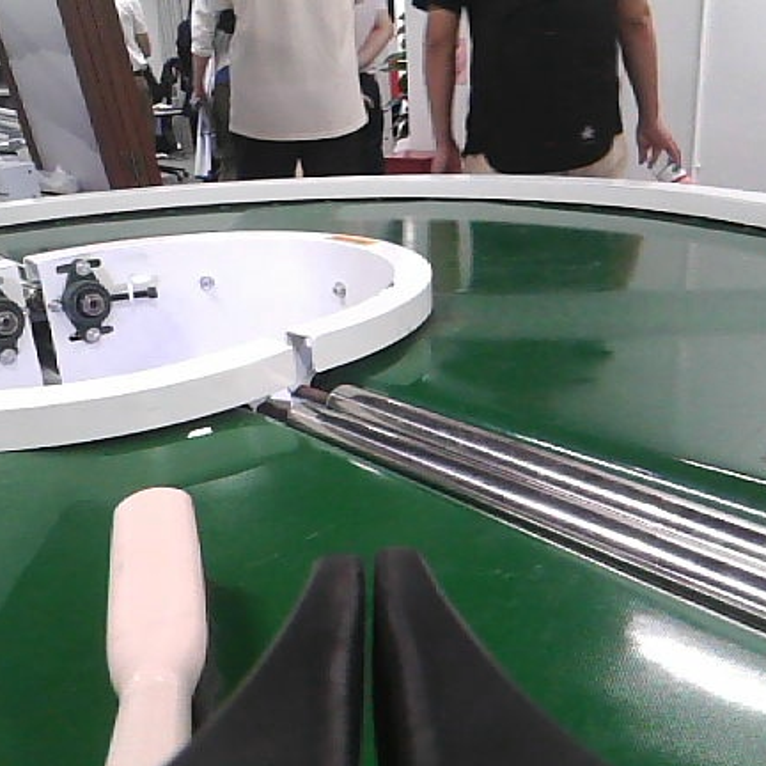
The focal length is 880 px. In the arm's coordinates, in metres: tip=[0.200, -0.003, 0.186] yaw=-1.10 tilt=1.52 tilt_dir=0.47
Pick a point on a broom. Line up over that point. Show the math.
Broom: pixel (156, 621)
Where the gripper would land: below the image
Offset right in the image ≈ -0.079 m
Offset up in the image ≈ 0.167 m
Image right, in the arm's axes = (cos(yaw), sin(yaw)) = (cos(-1.10), sin(-1.10)) = (0.454, -0.891)
Image up, in the arm's axes = (-sin(yaw), cos(yaw)) = (0.891, 0.454)
Move = offset right * image right + offset up * image up = -0.079 * (0.454, -0.891) + 0.167 * (0.891, 0.454) = (0.113, 0.146) m
New position = tip + move = (0.200, -0.003) + (0.113, 0.146) = (0.313, 0.143) m
Distance to move = sqrt(0.113^2 + 0.146^2) = 0.185 m
Lined up before moving (within 0.02 m)? 0.185 >= 0.02, so no
